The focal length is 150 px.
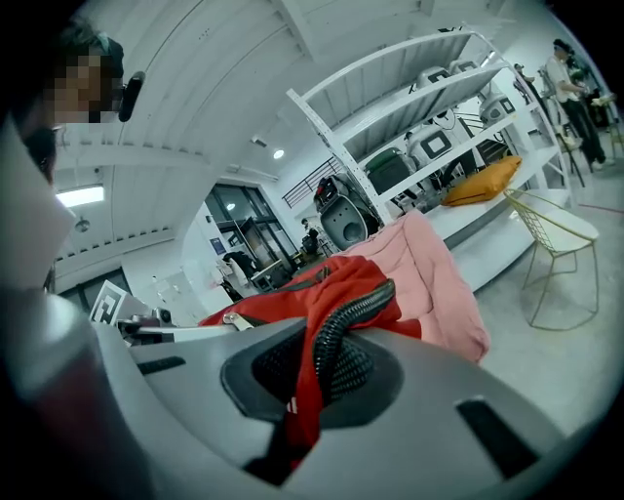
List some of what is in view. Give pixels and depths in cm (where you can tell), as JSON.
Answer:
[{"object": "red backpack", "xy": [327, 292]}, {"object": "pink seat", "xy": [429, 273], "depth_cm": 58.2}]

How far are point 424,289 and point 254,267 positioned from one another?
143.96 inches

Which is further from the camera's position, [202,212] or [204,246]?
[202,212]

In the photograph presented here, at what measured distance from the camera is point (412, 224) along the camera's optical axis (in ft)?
2.249

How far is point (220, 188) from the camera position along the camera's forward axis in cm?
477.8

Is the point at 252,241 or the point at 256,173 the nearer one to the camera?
the point at 252,241

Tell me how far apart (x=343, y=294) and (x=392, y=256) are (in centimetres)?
76.6

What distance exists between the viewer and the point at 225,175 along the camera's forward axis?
468.6 cm

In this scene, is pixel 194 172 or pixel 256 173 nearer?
pixel 194 172

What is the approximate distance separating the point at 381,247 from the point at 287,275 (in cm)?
229.3

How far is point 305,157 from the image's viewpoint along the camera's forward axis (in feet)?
19.536

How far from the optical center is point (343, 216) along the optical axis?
3.725 ft

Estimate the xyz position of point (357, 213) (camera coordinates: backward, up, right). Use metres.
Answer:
(-1.001, 0.232, 0.291)

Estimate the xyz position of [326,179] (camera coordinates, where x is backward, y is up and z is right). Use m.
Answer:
(-1.227, 0.592, 0.090)

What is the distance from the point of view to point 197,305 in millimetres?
2037

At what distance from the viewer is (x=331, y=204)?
111.2 centimetres

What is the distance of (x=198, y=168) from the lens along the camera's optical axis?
5.481 feet

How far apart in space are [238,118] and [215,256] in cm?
292.8
